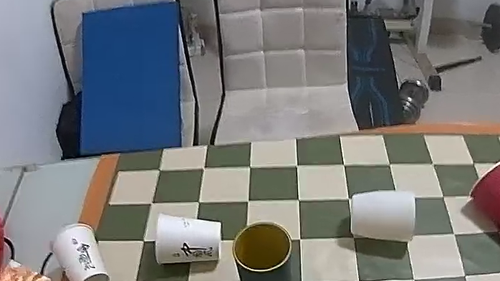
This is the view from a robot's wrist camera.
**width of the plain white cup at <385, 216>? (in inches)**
3.5 inches

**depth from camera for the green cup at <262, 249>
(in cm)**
Roughly 53.9 centimeters from the viewpoint.

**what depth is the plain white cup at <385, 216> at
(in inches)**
Depth: 23.0 inches.

